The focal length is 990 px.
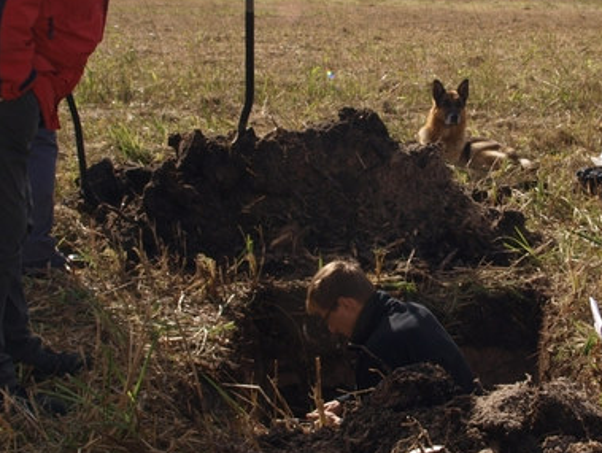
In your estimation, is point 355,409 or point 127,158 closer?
point 355,409

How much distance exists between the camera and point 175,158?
6258 mm

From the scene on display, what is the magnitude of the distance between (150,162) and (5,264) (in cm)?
398

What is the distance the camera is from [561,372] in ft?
14.0

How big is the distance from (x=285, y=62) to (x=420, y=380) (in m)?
14.6

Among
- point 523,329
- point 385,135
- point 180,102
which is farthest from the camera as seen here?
point 180,102

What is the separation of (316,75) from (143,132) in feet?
16.3

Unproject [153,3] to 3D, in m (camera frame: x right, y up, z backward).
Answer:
(-8.02, 12.29, -55.73)

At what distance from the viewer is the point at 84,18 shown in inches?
153

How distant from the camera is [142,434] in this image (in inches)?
147

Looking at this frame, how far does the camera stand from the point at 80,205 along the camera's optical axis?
6.43 metres

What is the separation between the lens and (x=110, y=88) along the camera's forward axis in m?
13.0

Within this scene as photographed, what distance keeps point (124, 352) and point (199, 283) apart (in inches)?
33.8

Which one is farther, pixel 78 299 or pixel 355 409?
pixel 78 299

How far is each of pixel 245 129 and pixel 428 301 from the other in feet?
6.12

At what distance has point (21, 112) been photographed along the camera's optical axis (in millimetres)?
3812

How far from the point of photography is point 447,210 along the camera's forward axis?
5958mm

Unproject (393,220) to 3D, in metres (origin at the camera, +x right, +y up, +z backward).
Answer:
(0.56, 0.04, -5.97)

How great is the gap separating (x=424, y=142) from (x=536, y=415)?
570 centimetres

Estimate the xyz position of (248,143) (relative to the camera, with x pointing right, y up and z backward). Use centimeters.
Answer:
(-32, 52, -623)

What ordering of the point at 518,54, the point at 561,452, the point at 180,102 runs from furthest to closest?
the point at 518,54, the point at 180,102, the point at 561,452

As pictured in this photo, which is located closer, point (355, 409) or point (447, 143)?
point (355, 409)

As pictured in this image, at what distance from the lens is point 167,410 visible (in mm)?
4057
